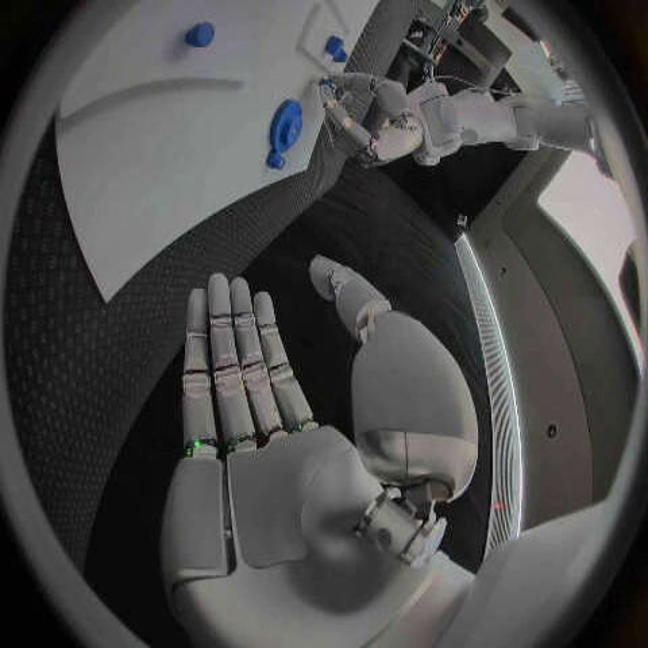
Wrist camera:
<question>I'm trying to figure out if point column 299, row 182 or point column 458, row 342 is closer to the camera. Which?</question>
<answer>Point column 299, row 182 is closer.</answer>
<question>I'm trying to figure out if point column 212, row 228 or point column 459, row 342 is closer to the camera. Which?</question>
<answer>Point column 212, row 228 is closer.</answer>
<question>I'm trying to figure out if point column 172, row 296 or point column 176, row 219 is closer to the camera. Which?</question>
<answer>Point column 176, row 219 is closer.</answer>
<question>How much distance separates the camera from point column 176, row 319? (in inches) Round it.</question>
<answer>Maybe 8 in.</answer>
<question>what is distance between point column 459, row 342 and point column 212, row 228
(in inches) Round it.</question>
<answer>Close to 60 in.</answer>
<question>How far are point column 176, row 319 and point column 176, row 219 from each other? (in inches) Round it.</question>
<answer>5 in</answer>
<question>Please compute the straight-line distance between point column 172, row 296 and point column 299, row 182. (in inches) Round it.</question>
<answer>Estimated: 13 in.</answer>
